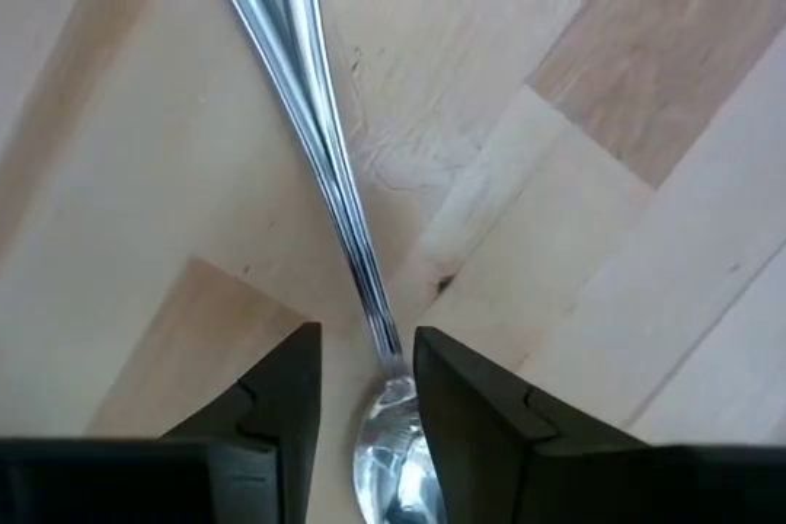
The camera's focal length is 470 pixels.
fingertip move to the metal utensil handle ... left 1.5 centimeters, then up 5.5 centimeters, then forward 1.0 centimeters
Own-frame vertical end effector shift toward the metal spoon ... down
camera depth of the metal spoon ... 12.6 centimeters
